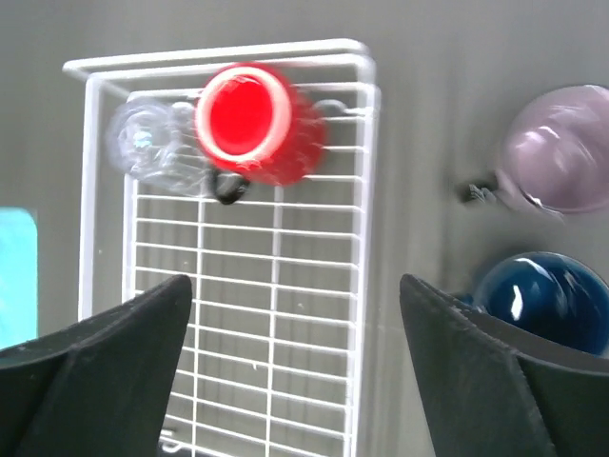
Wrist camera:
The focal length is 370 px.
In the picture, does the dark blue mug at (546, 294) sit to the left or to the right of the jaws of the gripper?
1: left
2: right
2
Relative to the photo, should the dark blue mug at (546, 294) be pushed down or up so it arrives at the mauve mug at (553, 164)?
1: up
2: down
1
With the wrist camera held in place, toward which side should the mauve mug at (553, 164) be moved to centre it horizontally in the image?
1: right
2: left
2
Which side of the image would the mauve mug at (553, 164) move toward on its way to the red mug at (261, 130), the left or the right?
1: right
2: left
2
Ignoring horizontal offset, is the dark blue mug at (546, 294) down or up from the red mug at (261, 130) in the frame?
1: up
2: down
2
